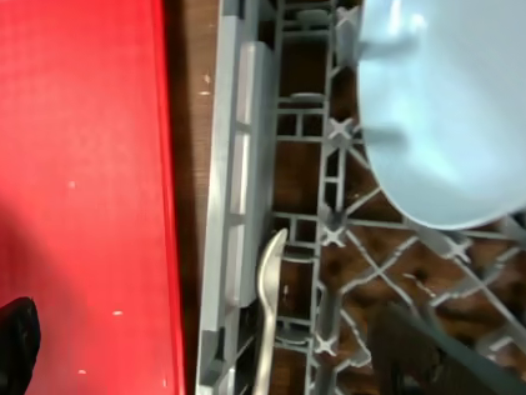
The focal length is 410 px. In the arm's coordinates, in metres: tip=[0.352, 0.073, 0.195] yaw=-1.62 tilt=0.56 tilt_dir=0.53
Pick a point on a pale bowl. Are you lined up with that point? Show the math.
Pale bowl: pixel (484, 84)
Where the gripper would land: (294, 230)
Gap right in the image ≈ 0.087 m
Gap up in the image ≈ 0.073 m
Image right, in the arm's axes = (cos(yaw), sin(yaw)) = (cos(-1.62), sin(-1.62)) = (-0.049, -0.999)
Image up, in the arm's axes = (-sin(yaw), cos(yaw)) = (0.999, -0.049)
Move = gap right · image right + gap up · image up = 0.087 · (-0.049, -0.999) + 0.073 · (0.999, -0.049) = (0.069, -0.090) m
New position = tip + move = (0.352, 0.073) + (0.069, -0.090) = (0.421, -0.017) m
Length of the move = √(0.069² + (-0.090)²) = 0.113 m
Lined up (within 0.02 m)? 0.113 ≥ 0.02, so no
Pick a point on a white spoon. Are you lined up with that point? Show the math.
White spoon: pixel (269, 309)
Where the gripper would land: (294, 230)
Gap right in the image ≈ -0.014 m
Gap up in the image ≈ -0.049 m
Image right, in the arm's axes = (cos(yaw), sin(yaw)) = (cos(-1.62), sin(-1.62)) = (-0.049, -0.999)
Image up, in the arm's axes = (-sin(yaw), cos(yaw)) = (0.999, -0.049)
Move = gap right · image right + gap up · image up = -0.014 · (-0.049, -0.999) + (-0.049) · (0.999, -0.049) = (-0.048, 0.016) m
New position = tip + move = (0.352, 0.073) + (-0.048, 0.016) = (0.304, 0.089) m
Length of the move = √((-0.048)² + 0.016²) = 0.051 m
Lined up (within 0.02 m)? 0.051 ≥ 0.02, so no
